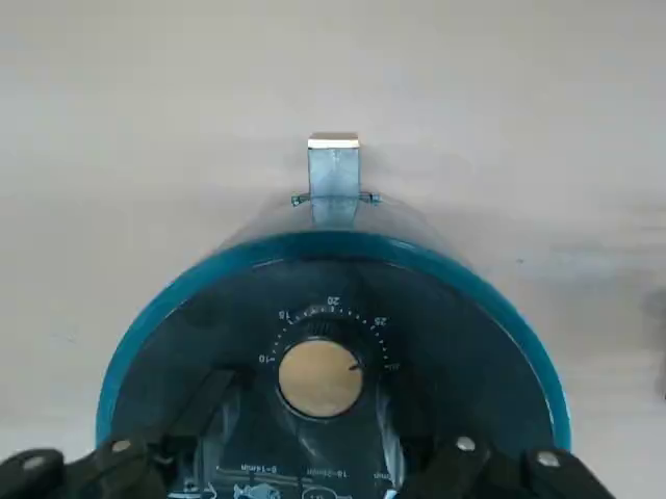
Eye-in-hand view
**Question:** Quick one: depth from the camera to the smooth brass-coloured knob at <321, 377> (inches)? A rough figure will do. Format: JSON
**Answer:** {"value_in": 6}

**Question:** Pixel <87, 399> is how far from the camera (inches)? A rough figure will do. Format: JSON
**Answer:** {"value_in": 19}

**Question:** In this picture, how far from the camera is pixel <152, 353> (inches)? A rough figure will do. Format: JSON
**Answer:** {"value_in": 7}

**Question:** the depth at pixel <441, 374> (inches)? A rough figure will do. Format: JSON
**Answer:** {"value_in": 6}

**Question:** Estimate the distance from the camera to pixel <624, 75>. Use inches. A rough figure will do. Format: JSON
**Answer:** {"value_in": 15}

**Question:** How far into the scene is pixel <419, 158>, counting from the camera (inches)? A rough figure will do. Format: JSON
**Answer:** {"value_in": 16}

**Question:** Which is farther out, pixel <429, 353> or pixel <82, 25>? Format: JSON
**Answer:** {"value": "pixel <82, 25>"}

